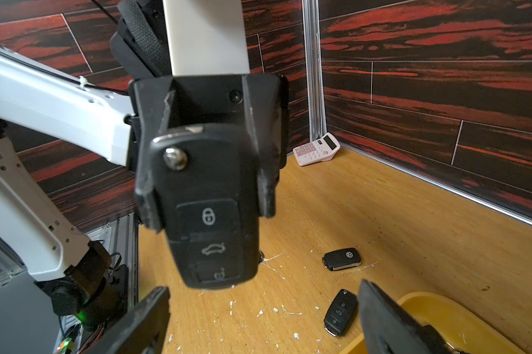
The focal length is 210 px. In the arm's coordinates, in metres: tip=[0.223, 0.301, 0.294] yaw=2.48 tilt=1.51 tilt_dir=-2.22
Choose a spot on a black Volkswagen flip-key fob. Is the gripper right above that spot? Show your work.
Black Volkswagen flip-key fob: pixel (211, 236)
Going straight down, the gripper lands at: (260, 295)
Error right in the image ≈ -0.011 m
Error up in the image ≈ -0.002 m
Image right, in the arm's axes = (cos(yaw), sin(yaw)) = (cos(2.48), sin(2.48)) = (-0.789, 0.614)
Image up, in the arm's axes = (-sin(yaw), cos(yaw)) = (-0.614, -0.789)
Move = error right × image right + error up × image up = -0.011 × (-0.789, 0.614) + (-0.002) × (-0.614, -0.789) = (0.010, -0.005) m
Goal = tip + move = (0.223, 0.301) + (0.010, -0.005) = (0.233, 0.296) m
Distance to move = √(0.010² + (-0.005)²) = 0.011 m
Lined up (within 0.02 m)? 0.011 < 0.02, so yes
